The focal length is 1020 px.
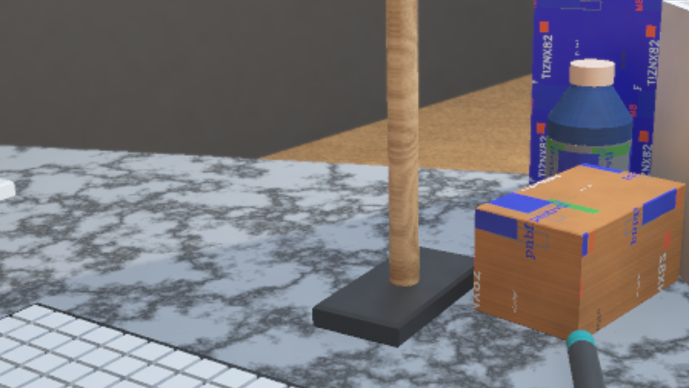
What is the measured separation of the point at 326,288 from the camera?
2.167ft

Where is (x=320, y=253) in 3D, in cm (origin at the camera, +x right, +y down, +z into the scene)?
(-1.7, 4.2, 72.1)

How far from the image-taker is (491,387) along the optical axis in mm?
531

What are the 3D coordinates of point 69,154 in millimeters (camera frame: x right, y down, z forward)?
(-262, -37, 986)

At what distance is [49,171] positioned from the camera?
3.062 ft

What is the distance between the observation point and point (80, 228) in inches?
30.87

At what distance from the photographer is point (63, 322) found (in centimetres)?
58.3

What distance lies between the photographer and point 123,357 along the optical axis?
1.766 ft

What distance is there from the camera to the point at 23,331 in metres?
0.573

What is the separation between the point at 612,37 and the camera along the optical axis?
75.4 cm

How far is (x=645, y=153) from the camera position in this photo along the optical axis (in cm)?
76.9
